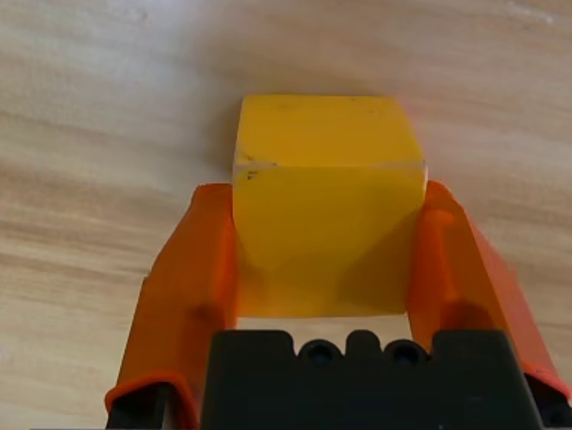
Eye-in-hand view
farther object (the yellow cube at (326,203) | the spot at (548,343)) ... the spot at (548,343)
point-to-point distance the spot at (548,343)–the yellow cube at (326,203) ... 12.2 centimeters
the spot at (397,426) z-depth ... 7.1 centimeters
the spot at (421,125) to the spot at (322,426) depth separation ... 8.4 centimeters
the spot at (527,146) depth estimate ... 16.0 centimeters
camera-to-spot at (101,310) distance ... 18.6 centimeters
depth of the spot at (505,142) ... 15.9 centimeters
